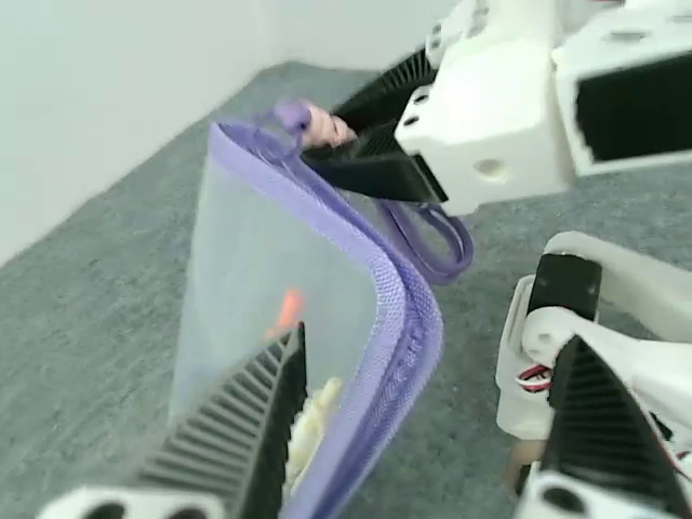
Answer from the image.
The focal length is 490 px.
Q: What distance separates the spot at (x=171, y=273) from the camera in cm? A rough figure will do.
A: 45 centimeters.
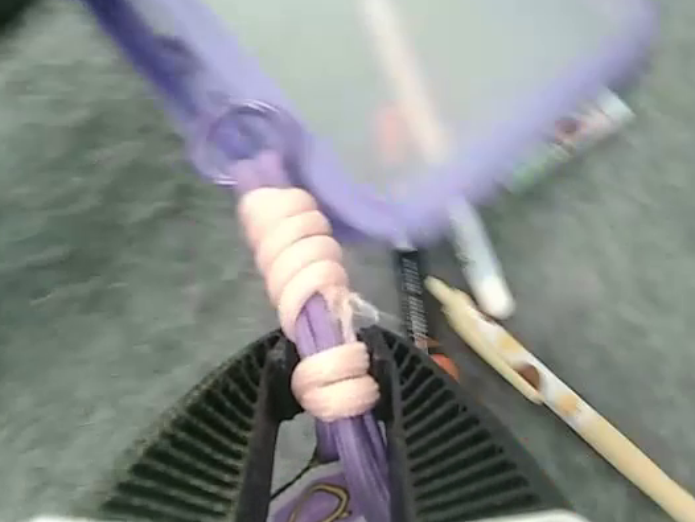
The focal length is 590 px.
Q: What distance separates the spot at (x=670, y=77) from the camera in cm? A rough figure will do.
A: 27 centimeters.
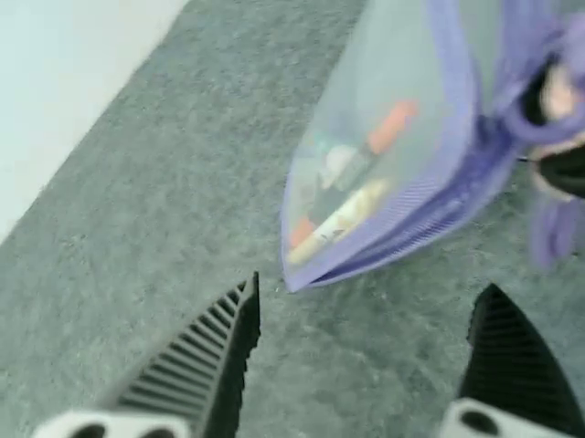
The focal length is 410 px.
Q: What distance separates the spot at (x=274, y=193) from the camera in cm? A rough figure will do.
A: 34 centimeters.
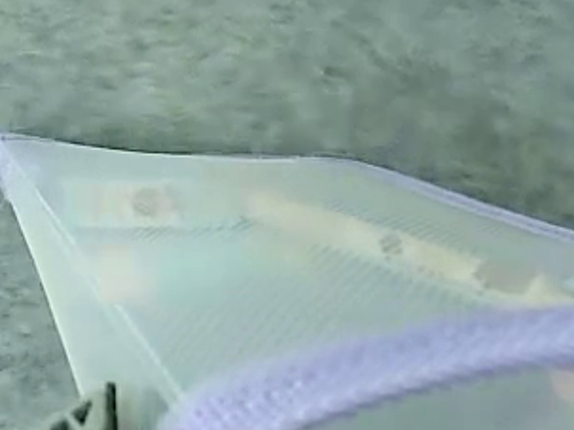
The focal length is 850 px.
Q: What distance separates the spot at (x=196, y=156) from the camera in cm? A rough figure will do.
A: 31 centimeters.
